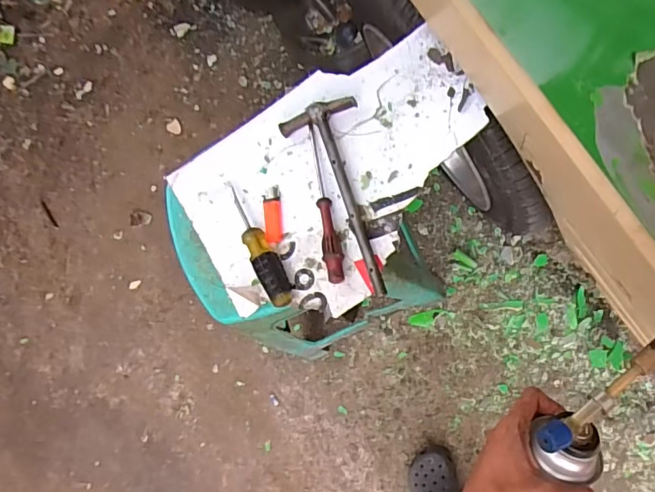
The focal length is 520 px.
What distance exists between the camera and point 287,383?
1.153 m

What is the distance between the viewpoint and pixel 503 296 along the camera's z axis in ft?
3.392

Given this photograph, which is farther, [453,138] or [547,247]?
[547,247]

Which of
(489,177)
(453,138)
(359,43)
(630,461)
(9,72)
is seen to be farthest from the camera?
(9,72)

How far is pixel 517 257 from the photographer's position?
103.6 cm

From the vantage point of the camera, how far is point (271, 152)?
2.350 feet

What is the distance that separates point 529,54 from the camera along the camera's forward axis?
1.964 feet

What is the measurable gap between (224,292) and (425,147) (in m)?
0.323

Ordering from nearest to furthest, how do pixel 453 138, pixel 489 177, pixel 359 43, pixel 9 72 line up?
1. pixel 453 138
2. pixel 489 177
3. pixel 359 43
4. pixel 9 72

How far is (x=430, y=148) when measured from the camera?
0.639m

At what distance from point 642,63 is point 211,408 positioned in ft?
3.699

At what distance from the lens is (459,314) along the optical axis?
1061 mm

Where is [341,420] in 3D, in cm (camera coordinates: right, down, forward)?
(3.4, 38.2, 110.7)

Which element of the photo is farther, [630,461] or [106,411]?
[106,411]

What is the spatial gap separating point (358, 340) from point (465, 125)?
2.016 feet

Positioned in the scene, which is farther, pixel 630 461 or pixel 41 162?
pixel 41 162

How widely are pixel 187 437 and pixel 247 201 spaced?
2.381ft

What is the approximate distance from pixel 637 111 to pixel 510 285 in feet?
2.534

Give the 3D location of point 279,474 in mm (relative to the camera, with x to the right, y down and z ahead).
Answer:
(-101, 511, 1139)

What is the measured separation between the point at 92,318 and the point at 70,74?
0.609m

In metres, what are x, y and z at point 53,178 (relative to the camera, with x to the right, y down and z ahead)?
(-0.643, -0.153, 1.402)

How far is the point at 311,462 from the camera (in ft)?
3.672

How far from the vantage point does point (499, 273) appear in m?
1.043
